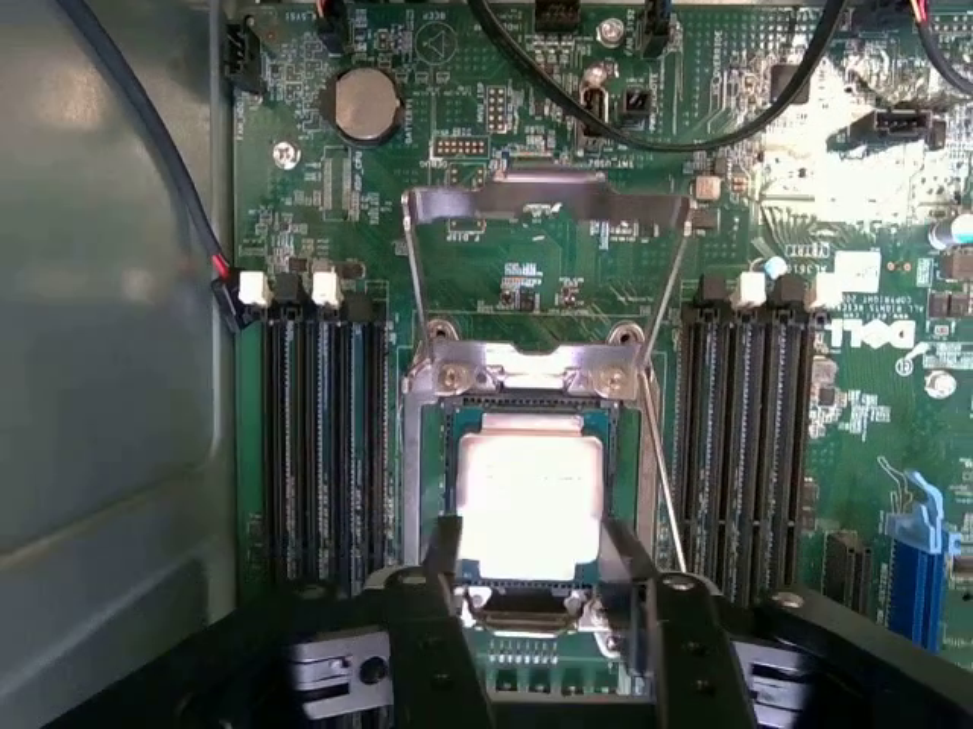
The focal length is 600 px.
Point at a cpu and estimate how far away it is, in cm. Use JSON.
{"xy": [529, 488], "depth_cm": 17.7}
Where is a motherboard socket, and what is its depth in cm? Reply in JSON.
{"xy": [523, 371], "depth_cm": 17.4}
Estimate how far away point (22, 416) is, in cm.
10.8
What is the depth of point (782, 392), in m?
0.176
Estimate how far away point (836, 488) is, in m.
0.182
